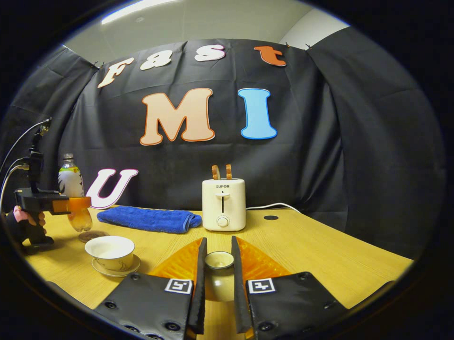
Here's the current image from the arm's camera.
Would the teacup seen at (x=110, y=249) sit on the right once the photo is rotated through 180 degrees?
yes
If the image is cropped to the columns between its left edge and the teacup's center, is the white toaster's center inside the crop?
no
If y increases upward from the bottom of the image, is the y of the white toaster minus the y of the teacup negative or positive?
positive
